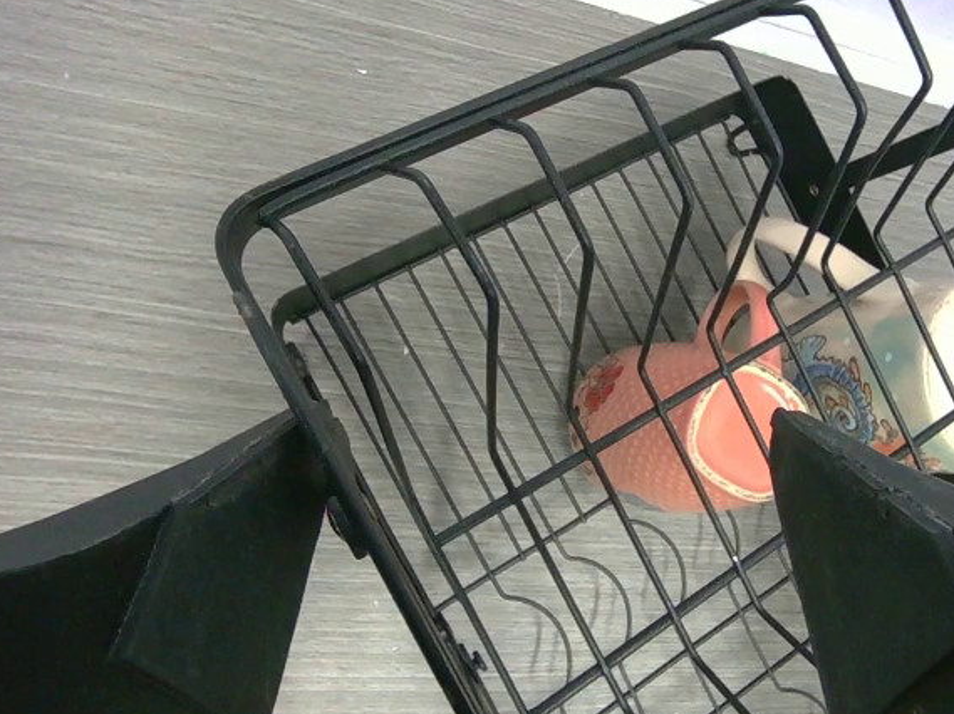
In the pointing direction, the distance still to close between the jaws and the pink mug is 6 centimeters.
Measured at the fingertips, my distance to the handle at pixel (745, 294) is 18 centimeters.
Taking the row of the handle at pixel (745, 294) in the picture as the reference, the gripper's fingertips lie below it.
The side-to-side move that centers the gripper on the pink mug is 4 centimeters right.
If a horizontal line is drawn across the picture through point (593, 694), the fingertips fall above it.
